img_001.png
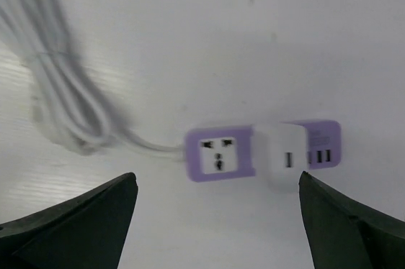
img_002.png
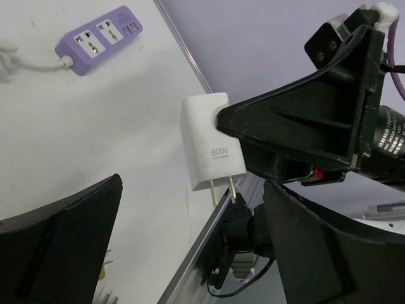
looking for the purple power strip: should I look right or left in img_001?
right
